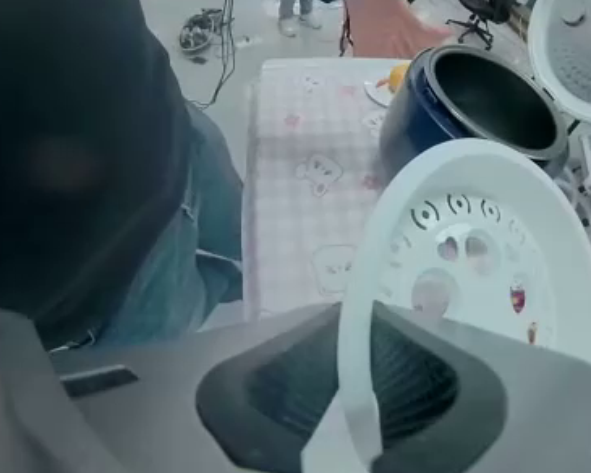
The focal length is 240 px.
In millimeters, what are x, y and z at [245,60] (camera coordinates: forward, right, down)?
(1760, -498, -1424)

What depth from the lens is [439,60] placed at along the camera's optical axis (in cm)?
25.1

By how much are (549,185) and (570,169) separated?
2320 millimetres

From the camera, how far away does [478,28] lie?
1587 mm

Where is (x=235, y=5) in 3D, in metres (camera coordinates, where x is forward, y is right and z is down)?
(2.061, -0.854, -2.487)

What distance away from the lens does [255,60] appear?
1.753m

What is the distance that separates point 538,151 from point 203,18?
2806mm

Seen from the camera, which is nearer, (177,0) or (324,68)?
(324,68)

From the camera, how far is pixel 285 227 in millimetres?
433

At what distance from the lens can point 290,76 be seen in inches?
21.68

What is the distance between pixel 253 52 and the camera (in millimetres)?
1784

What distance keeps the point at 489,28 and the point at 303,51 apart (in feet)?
8.714

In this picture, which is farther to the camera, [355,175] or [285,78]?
[285,78]

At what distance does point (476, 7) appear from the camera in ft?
4.385

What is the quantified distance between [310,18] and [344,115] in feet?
7.670

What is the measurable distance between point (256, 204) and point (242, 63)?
1.913 meters

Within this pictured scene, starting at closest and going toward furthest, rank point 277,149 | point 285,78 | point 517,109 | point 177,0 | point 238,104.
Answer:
point 517,109 → point 277,149 → point 285,78 → point 238,104 → point 177,0

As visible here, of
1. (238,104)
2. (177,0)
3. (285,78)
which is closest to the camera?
(285,78)

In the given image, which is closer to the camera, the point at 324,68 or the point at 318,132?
the point at 318,132

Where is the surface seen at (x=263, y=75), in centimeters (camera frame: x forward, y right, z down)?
(56.1, -10.4, -40.8)

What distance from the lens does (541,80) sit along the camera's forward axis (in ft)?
0.705

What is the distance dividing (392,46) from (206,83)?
4.729 feet

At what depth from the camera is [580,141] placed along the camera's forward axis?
81.8cm
